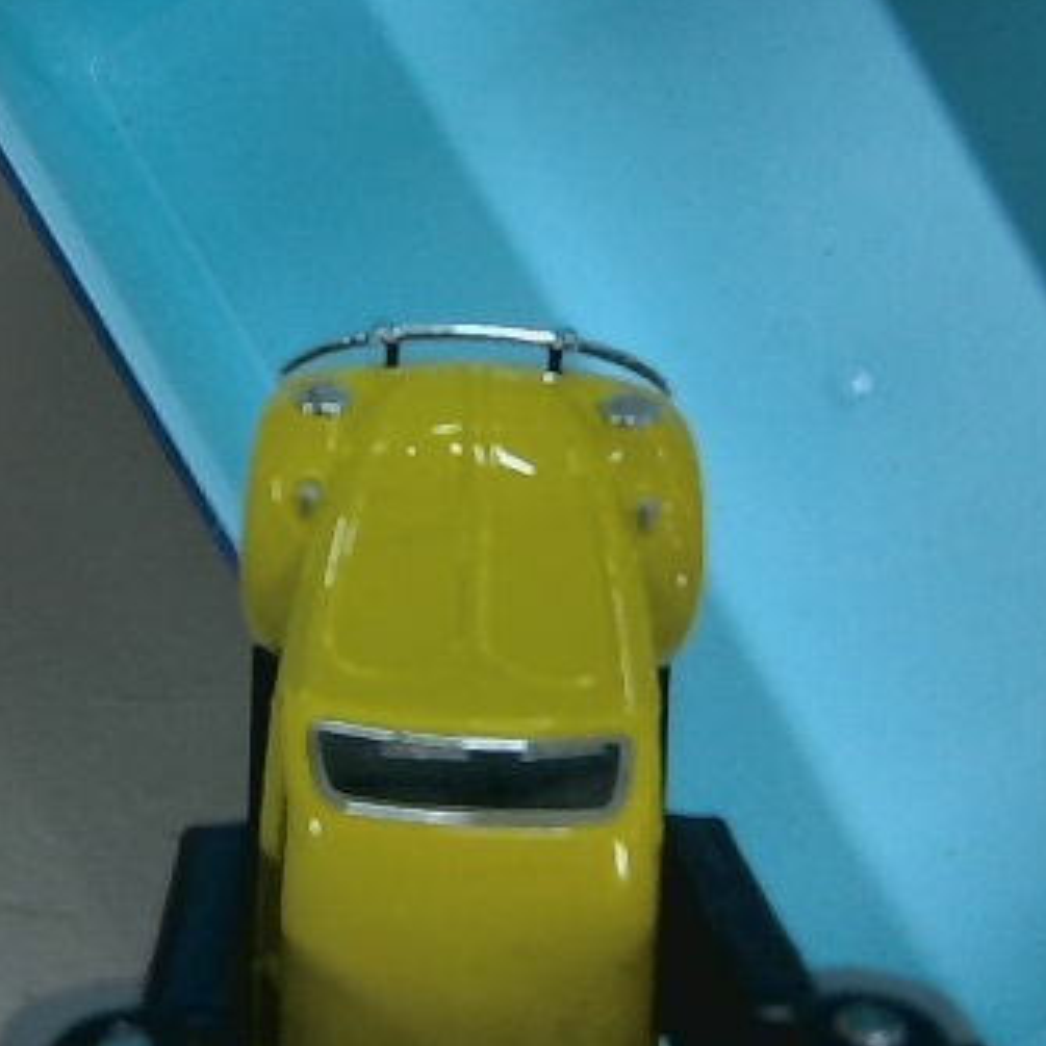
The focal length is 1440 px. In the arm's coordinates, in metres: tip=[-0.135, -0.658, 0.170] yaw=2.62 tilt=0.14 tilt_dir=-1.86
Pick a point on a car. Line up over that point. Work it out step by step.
Car: at (463, 725)
Going straight down, the gripper lands at: (454, 913)
Error right in the picture ≈ 0.000 m
Error up in the picture ≈ 0.026 m
Picture right, in the arm's axes = (cos(yaw), sin(yaw)) = (cos(2.62), sin(2.62)) = (-0.867, 0.498)
Picture up, in the arm's axes = (-sin(yaw), cos(yaw)) = (-0.498, -0.867)
Move = error right × picture right + error up × picture up = 0.000 × (-0.867, 0.498) + 0.026 × (-0.498, -0.867) = (-0.013, -0.023) m
Target = tip + move = (-0.135, -0.658) + (-0.013, -0.023) = (-0.148, -0.681) m
Length of the move = √((-0.013)² + (-0.023)²) = 0.026 m
Lined up before moving (within 0.02 m)? 0.026 ≥ 0.02, so no
